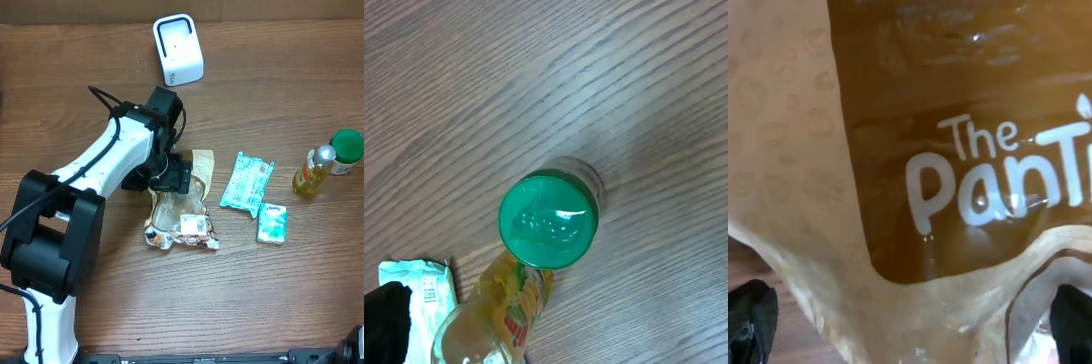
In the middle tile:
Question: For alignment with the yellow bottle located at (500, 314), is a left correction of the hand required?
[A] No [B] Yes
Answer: B

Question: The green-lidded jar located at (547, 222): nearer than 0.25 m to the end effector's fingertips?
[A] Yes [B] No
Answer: A

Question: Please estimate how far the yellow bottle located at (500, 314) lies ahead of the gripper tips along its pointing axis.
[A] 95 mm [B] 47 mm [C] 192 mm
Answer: A

